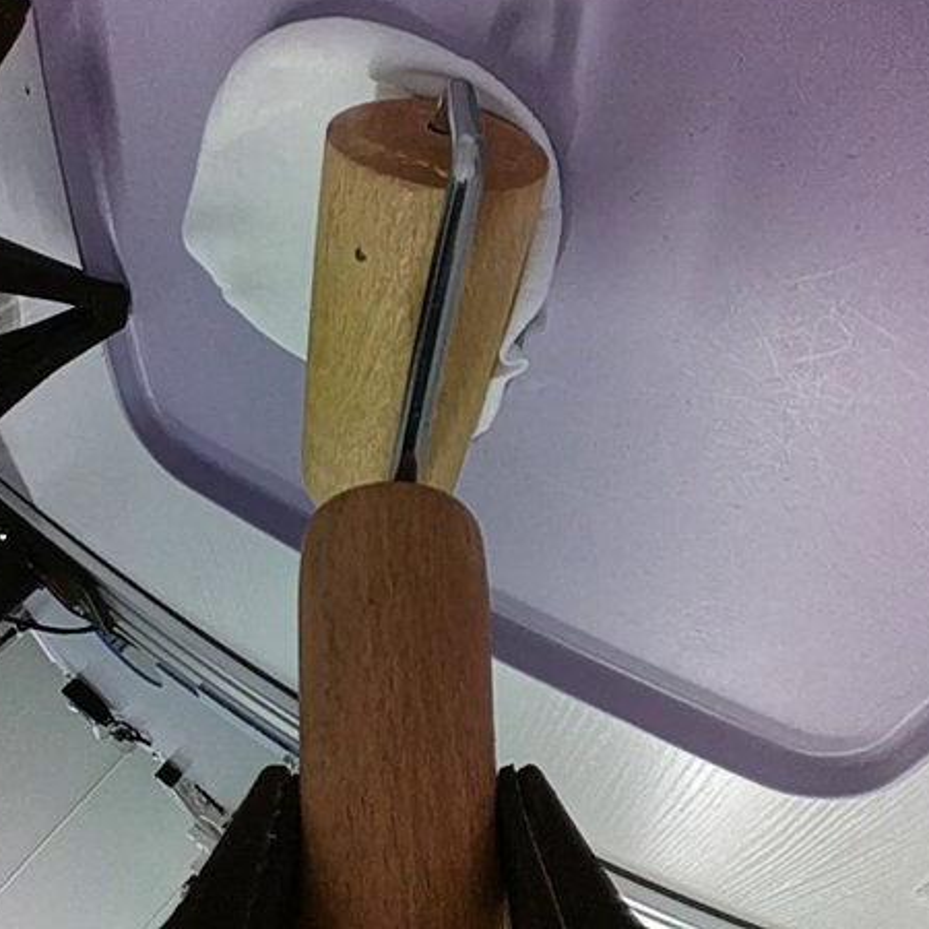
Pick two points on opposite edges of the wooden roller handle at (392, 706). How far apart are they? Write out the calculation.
Physical size ≈ 2.4 cm
Edges: (302, 708), (490, 705)
Size in pixels = sqrt((490 - 302)^2 + (708 - 705)^2) = 188 px
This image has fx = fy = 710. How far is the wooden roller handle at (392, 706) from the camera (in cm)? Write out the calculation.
Depth = focal length * physical size / size in pixels = 710 * 2.4 / 188 = 9.1 cm
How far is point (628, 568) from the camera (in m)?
0.175
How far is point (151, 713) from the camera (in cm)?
64.4
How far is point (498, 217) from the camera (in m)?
0.106
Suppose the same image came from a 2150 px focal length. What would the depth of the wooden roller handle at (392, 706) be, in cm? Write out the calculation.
Depth = focal length * physical size / size in pixels = 2150 * 2.4 / 188 = 27.4 cm
